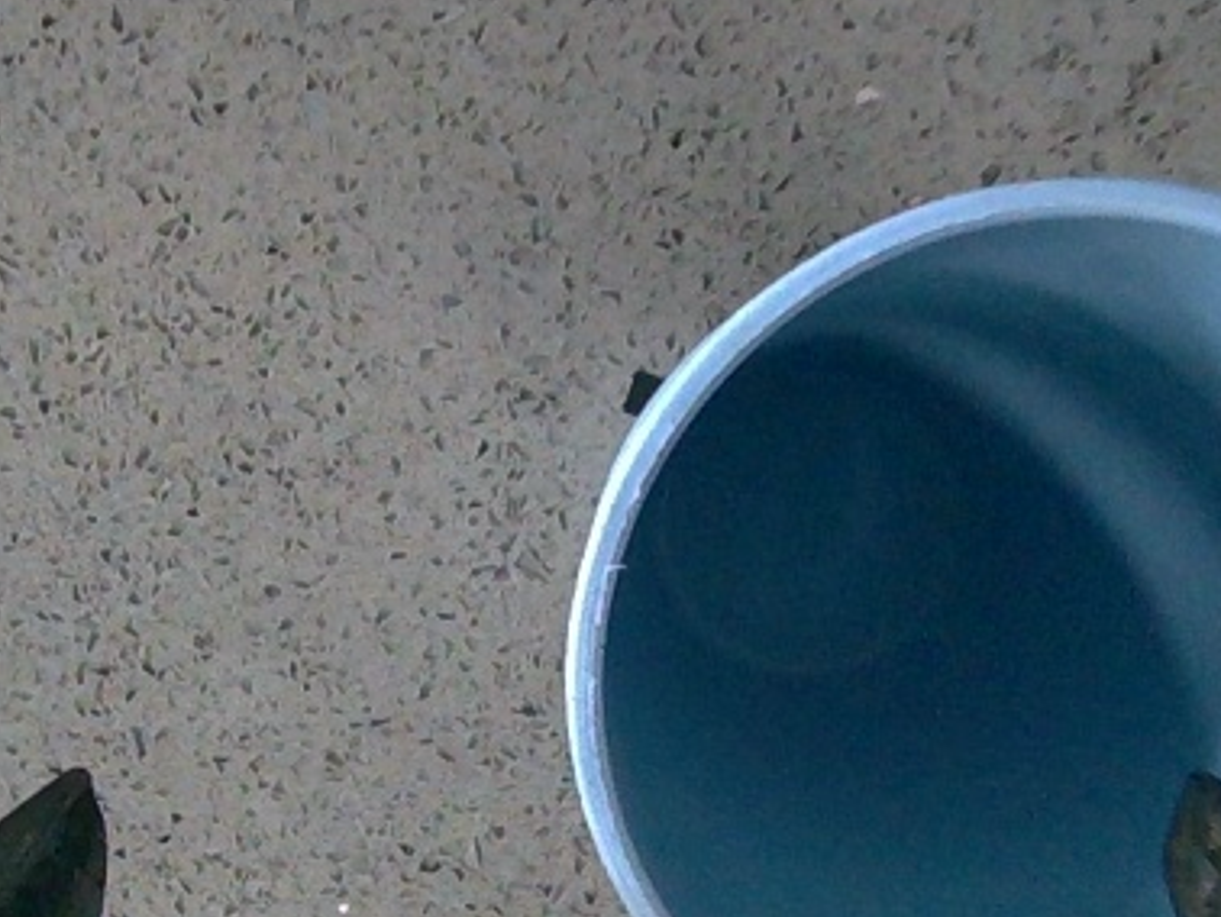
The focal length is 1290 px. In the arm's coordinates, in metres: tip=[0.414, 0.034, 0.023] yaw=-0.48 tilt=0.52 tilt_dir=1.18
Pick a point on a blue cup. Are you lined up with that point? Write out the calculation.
Blue cup: at (1080, 495)
Going straight down, the gripper lands at: (615, 815)
Error right in the image ≈ 0.064 m
Error up in the image ≈ 0.030 m
Image right, in the arm's axes = (cos(yaw), sin(yaw)) = (cos(-0.48), sin(-0.48)) = (0.887, -0.462)
Image up, in the arm's axes = (-sin(yaw), cos(yaw)) = (0.462, 0.887)
Move = error right · image right + error up · image up = 0.064 · (0.887, -0.462) + 0.030 · (0.462, 0.887) = (0.071, -0.003) m
Target = tip + move = (0.414, 0.034) + (0.071, -0.003) = (0.485, 0.031) m
Length of the move = √(0.071² + (-0.003)²) = 0.071 m
Lined up (within 0.02 m)? 0.071 ≥ 0.02, so no
